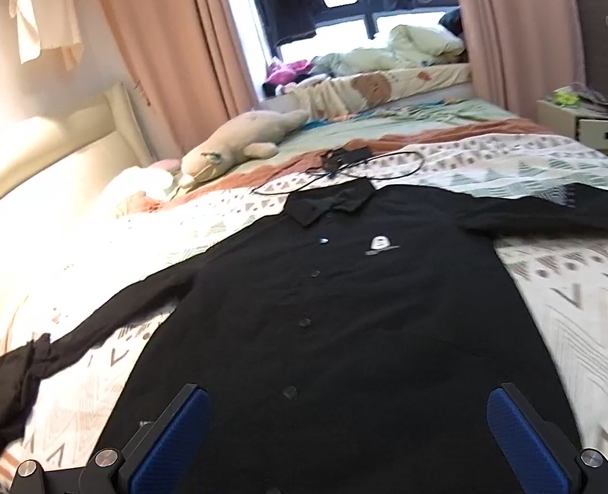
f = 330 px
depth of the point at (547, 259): 0.35 meters
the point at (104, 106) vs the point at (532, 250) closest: The point at (532, 250)
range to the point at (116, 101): 1.53 meters
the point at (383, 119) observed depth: 1.33 meters
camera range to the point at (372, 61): 1.60 meters
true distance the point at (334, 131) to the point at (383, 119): 0.22 meters
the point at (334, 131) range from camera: 1.34 meters
